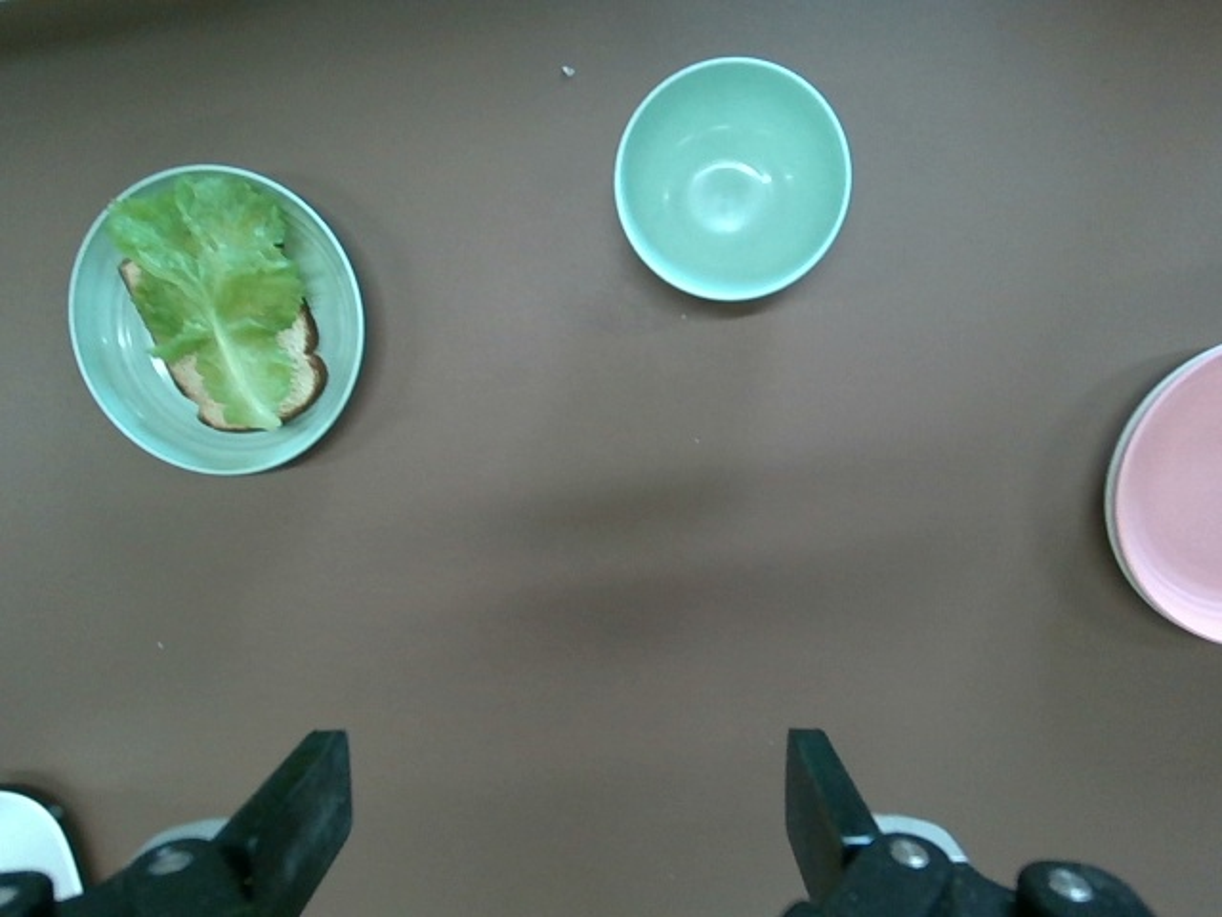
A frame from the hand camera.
What's the depth of the pink plate in this frame? Answer in centimeters. A rough figure will do.
47
check: width of the green bowl seen at 732,163 < 28 cm? Write 1 for yes and 0 for no.
1
